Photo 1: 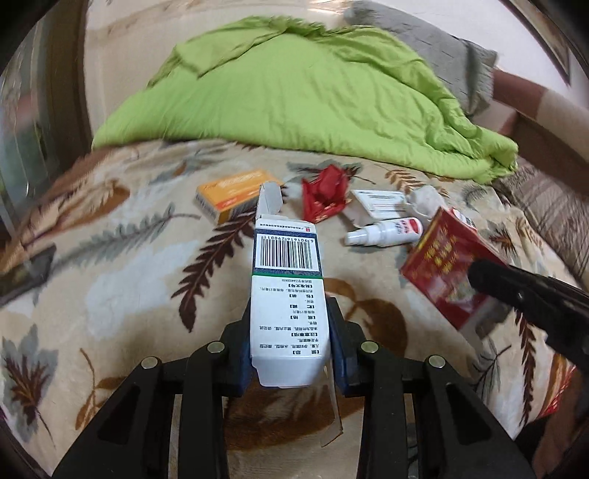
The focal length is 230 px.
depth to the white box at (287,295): 10.0 centimetres
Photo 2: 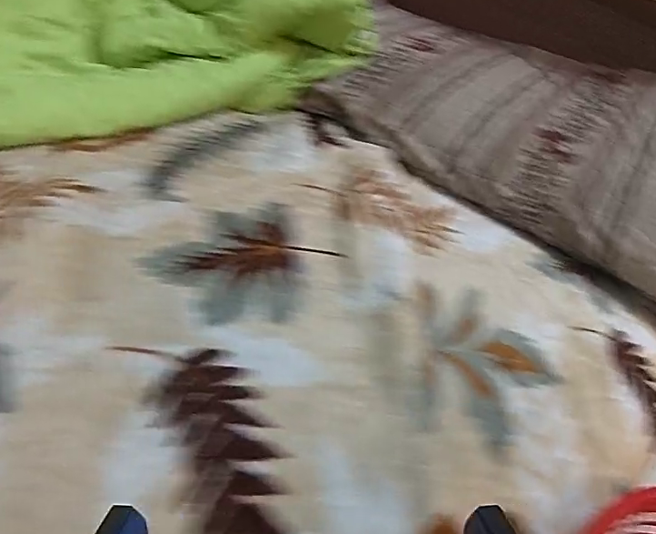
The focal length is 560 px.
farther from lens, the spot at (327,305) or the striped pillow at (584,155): the striped pillow at (584,155)
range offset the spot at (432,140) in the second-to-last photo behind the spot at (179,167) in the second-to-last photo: 17.9 centimetres
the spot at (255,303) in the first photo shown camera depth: 9.4 centimetres
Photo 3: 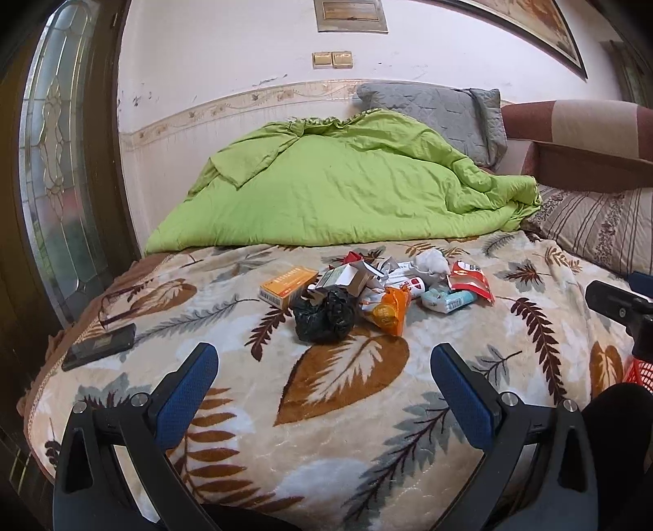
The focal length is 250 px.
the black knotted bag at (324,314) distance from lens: 28.3 centimetres
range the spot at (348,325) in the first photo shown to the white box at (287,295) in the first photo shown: 3.0 centimetres
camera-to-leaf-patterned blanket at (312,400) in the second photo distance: 29.6 centimetres
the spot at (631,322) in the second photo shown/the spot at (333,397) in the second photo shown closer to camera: the spot at (333,397) in the second photo shown
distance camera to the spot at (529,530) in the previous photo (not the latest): 26.6 centimetres
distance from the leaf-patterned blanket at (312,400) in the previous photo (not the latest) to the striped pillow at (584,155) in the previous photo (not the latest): 44.4 centimetres
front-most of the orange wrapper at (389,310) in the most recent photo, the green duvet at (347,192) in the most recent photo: the orange wrapper
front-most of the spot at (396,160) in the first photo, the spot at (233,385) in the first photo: the spot at (233,385) in the first photo
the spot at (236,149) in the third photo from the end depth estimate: 41.6 centimetres
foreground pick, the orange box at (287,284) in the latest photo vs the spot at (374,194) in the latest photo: the orange box at (287,284) in the latest photo
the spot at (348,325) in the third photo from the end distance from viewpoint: 9.2 centimetres
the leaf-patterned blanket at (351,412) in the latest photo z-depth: 19.7 centimetres
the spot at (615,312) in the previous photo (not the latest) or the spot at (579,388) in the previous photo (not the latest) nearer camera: the spot at (579,388) in the previous photo (not the latest)
